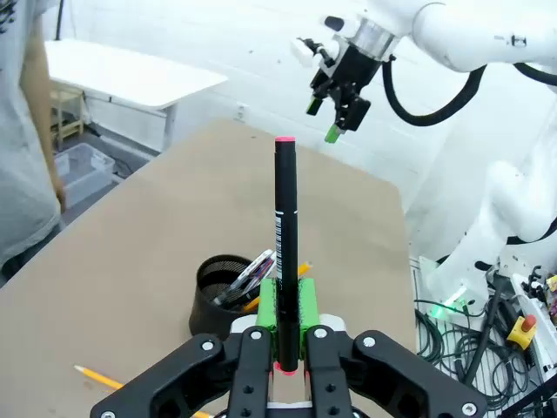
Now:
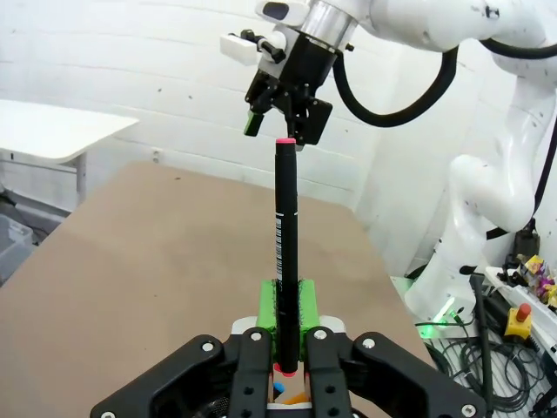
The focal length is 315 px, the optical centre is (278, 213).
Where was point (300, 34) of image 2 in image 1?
[350, 45]
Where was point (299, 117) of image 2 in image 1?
[346, 108]
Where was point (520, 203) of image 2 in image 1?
[536, 217]
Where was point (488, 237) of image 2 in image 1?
[508, 242]
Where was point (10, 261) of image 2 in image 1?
[90, 186]
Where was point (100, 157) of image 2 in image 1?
[190, 106]
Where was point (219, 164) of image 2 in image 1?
[298, 127]
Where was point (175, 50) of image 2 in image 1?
[268, 18]
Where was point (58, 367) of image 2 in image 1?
[135, 257]
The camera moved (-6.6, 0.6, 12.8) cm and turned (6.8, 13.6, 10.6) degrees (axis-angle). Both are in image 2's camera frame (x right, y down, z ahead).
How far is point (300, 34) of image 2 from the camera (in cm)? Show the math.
In image 1: (350, 45)
Lens distortion: too large to triangulate
Depth ≈ 33.4 cm
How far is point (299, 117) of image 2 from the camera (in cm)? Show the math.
In image 1: (346, 108)
Lens distortion: small
Corrected for the turn = (346, 108) rotated by (-6.8, -13.6, -10.6) degrees = (254, 146)
Shift in x = 254 - 299 = -45 px
Pixels from centre = 254 - 278 = -24 px
Depth = (focal length · move right - pixels from centre · move ahead) / shift = (315 · (-6.6) - (-24) · 12.8) / (-45) = (-2079 - (-307.2)) / (-45) = -1771.8 / (-45) = 39.4 cm
